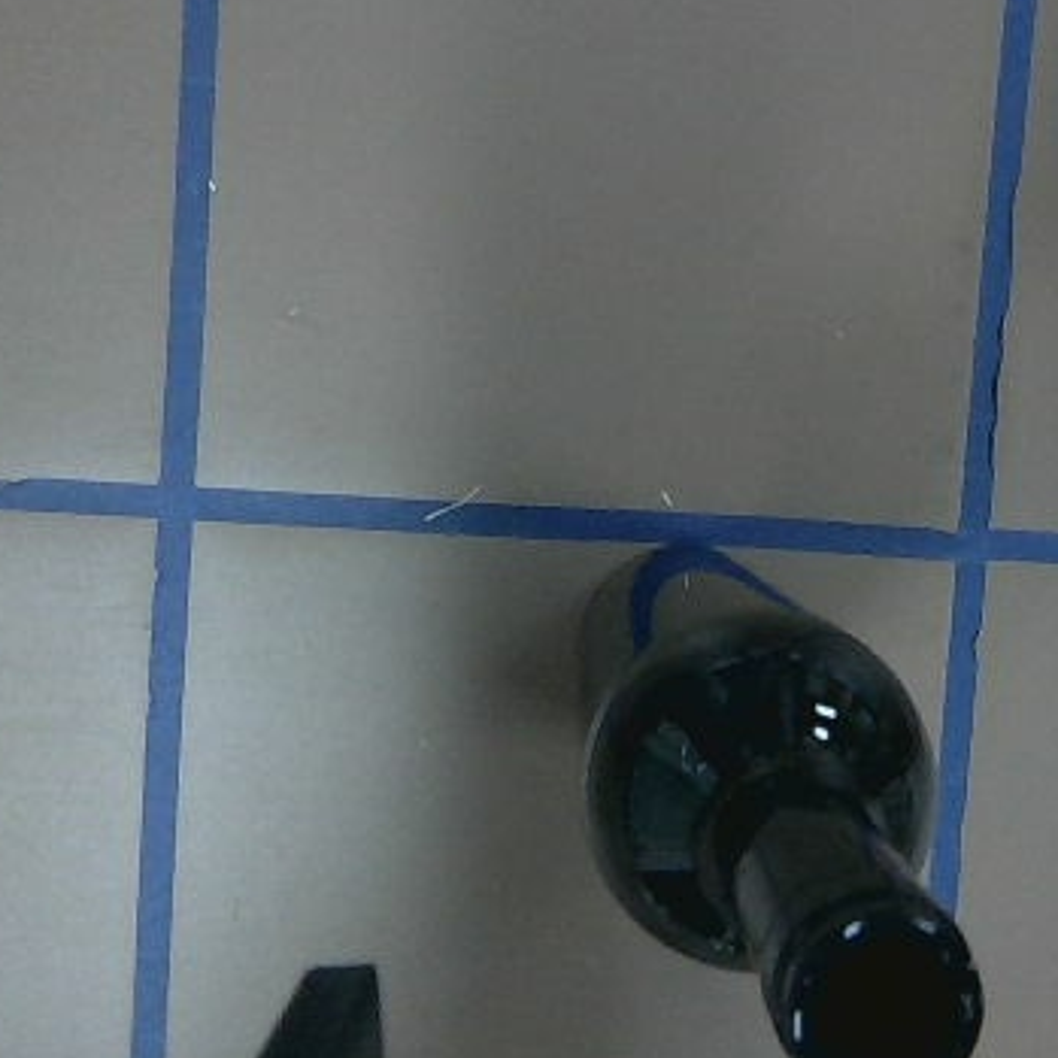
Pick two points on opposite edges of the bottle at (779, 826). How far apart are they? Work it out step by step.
True size ≈ 6.6 cm
Endpoints: (603, 866), (928, 794)
Size in the image = √((928 − 603)² + (866 − 794)²) = 333 px
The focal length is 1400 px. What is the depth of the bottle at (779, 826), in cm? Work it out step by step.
Distance from the camera = focal length × true size ÷ size in the image = 1400 × 6.6 ÷ 333 = 27.7 cm
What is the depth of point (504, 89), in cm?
41.4
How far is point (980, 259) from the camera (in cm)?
43.3
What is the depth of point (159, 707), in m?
0.41
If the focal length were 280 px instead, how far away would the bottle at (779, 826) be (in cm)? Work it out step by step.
Distance from the camera = focal length × true size ÷ size in the image = 280 × 6.6 ÷ 333 = 5.5 cm
